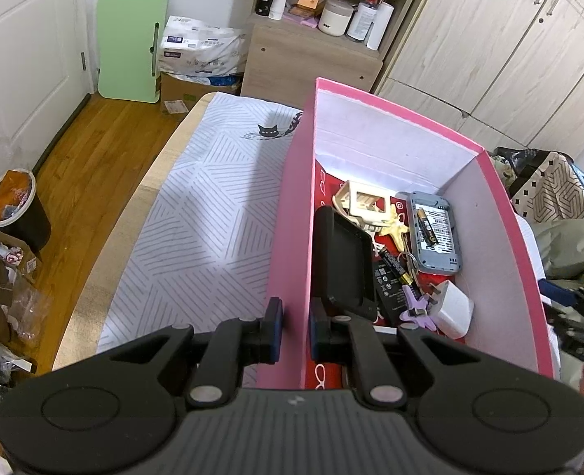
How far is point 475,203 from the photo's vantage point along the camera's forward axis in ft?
0.997

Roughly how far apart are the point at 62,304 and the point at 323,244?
0.998 metres

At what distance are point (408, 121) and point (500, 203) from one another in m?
0.127

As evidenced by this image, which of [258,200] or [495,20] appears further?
[495,20]

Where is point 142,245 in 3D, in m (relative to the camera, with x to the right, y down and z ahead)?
(-0.132, 0.007, 0.253)

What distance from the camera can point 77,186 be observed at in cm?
103.3

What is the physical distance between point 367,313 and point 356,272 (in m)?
0.036

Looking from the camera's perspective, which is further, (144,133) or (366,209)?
(144,133)

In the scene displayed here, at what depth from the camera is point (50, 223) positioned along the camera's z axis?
0.922m

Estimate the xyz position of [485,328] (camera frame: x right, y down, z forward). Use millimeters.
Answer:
(188, 89, 250)

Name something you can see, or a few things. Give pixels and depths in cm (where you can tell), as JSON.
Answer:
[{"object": "bin", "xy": [16, 205]}, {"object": "white charger", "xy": [456, 308], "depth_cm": 26.5}, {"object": "white striped cloth", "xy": [214, 225], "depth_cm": 28.2}, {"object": "black case", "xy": [346, 262], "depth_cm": 24.4}, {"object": "pink box", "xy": [295, 225]}]

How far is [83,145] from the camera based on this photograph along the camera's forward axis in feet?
3.727

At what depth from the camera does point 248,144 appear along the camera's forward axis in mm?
349

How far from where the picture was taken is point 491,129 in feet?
3.485

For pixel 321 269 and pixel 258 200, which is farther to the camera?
pixel 258 200

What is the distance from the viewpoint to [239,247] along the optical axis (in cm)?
27.8

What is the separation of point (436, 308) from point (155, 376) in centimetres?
26.7

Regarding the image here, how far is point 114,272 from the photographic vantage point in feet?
0.773
